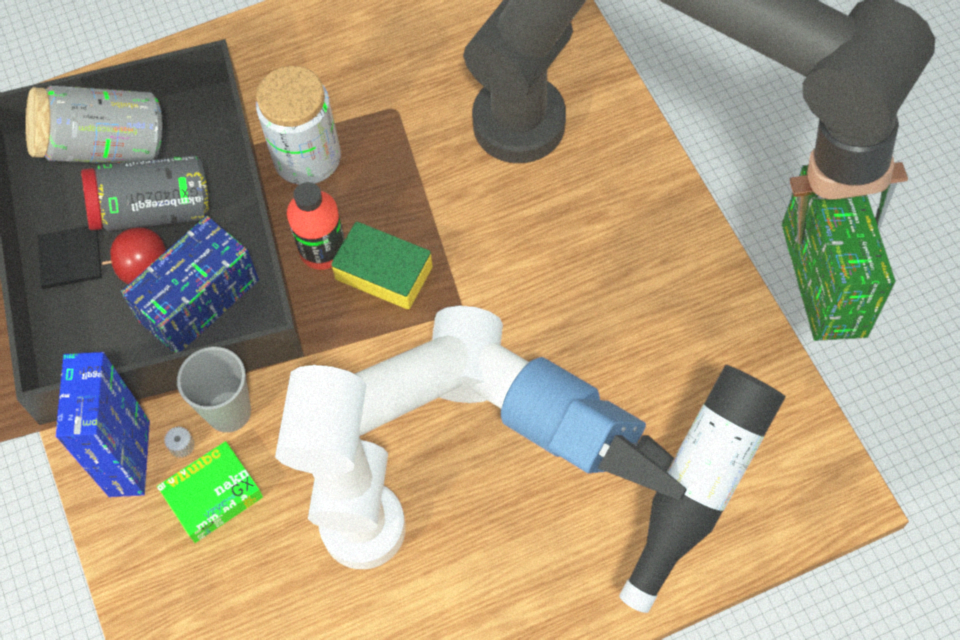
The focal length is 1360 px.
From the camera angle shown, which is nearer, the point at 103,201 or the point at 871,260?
the point at 871,260

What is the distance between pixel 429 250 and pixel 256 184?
0.210 meters

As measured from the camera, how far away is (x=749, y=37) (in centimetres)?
123.9

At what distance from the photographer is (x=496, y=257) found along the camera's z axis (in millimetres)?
1579

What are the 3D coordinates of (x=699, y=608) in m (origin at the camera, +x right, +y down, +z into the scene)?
(0.225, 0.295, 1.394)

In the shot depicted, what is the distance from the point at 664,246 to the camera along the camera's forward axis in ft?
5.178

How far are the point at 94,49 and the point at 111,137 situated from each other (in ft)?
3.899

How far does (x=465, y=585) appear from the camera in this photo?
141.3cm

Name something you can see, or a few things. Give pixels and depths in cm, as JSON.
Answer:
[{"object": "bottle", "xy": [703, 477], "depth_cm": 119.0}]

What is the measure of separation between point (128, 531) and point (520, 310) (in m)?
0.492

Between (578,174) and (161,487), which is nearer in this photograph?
(161,487)

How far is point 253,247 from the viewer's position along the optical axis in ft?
5.219

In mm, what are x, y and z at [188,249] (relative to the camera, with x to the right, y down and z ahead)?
(-323, -78, 1508)

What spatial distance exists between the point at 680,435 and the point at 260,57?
71.2cm

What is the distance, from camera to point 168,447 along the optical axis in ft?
4.810

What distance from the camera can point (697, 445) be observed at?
1195 millimetres

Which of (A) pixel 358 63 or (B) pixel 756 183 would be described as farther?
(B) pixel 756 183

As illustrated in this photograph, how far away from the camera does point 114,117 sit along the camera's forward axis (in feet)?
4.978
